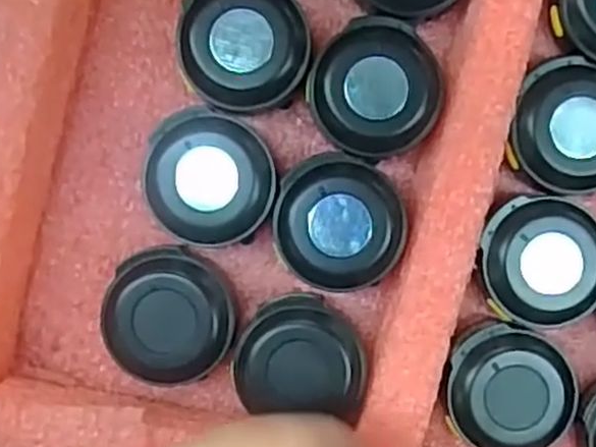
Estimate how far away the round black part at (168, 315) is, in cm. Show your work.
Edge pixels: (168, 245), (168, 385)
Actual span ~ 3.2 cm
Span in the image = 385 - 245 = 140 px
Focal length ~ 780 px
Depth = focal length * actual span / span in the image = 780 * 3.2 / 140 = 17.8 cm
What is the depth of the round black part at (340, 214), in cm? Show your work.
Edge pixels: (338, 152), (338, 292)
Actual span ~ 3.2 cm
Span in the image = 292 - 152 = 140 px
Depth = focal length * actual span / span in the image = 780 * 3.2 / 140 = 17.8 cm
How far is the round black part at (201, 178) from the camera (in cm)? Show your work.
Edge pixels: (207, 108), (208, 248)
Actual span ~ 3.2 cm
Span in the image = sqrt((208 - 207)**2 + (248 - 108)**2) = 140 px
Depth = focal length * actual span / span in the image = 780 * 3.2 / 140 = 17.8 cm
